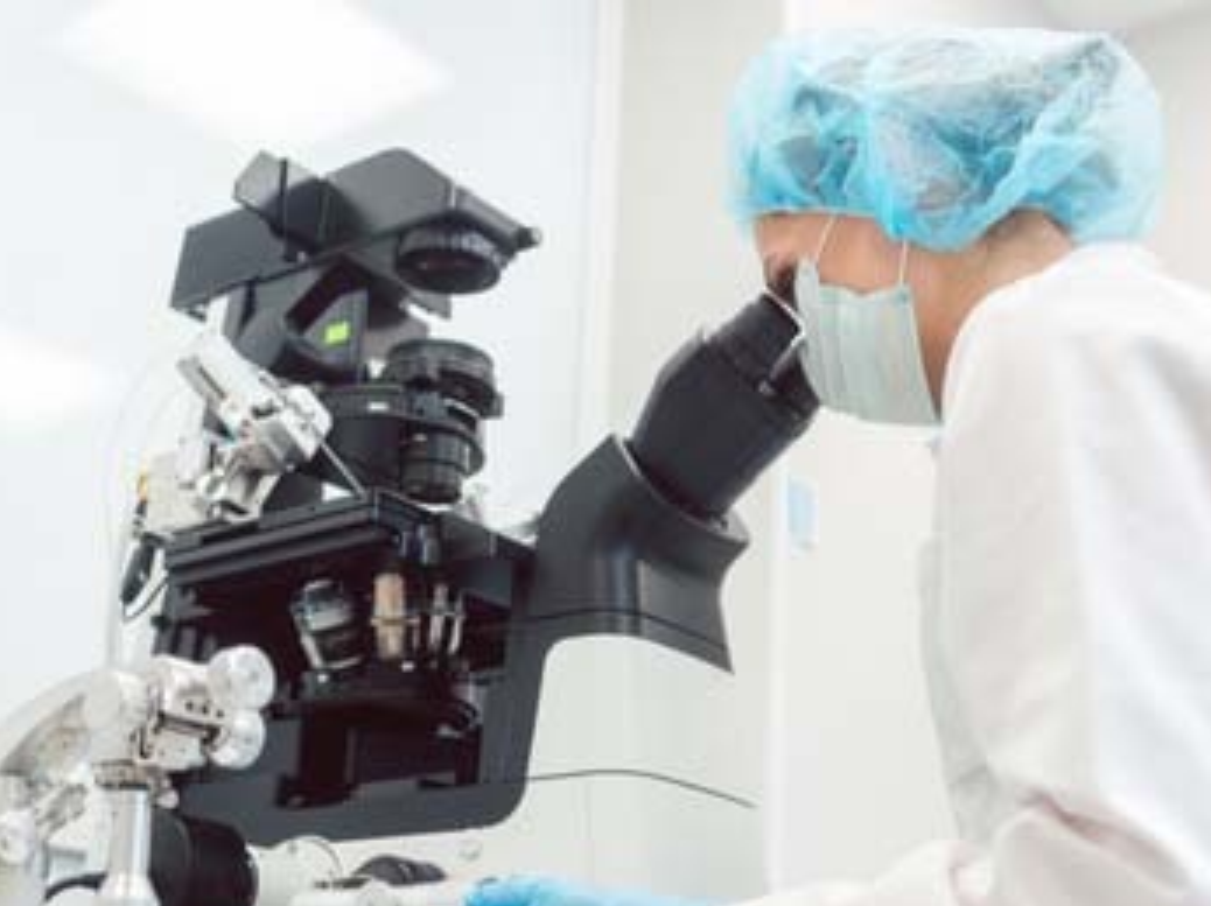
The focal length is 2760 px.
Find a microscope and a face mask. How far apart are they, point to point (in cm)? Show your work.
Microscope: pixel (351, 585), depth: about 188.6 cm
Face mask: pixel (862, 348), depth: about 183.7 cm
Gap in the image plane: about 38.1 cm
Depth gap = 188.6 - 183.7 = 4.9 cm
Straight-line distance = sqrt(gap in the image plane^2 + depth gap^2) = sqrt(38.1^2 + 4.9^2) = 38.4 cm
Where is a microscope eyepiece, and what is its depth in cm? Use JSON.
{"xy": [726, 411], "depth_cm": 191.6}
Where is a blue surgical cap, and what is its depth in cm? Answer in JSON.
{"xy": [950, 131], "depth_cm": 178.5}
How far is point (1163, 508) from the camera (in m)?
1.45
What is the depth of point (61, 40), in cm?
243.3
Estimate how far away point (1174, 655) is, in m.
1.43
